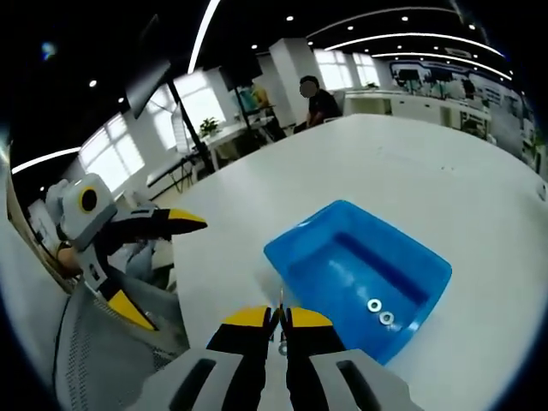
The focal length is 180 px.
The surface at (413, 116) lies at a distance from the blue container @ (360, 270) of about 100.3 inches.
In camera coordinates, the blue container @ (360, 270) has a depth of 7.6 inches.
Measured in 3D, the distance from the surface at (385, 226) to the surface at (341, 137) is 21.4 inches.
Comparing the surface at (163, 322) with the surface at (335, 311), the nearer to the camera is the surface at (335, 311).
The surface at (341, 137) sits 23.4 inches from the camera.
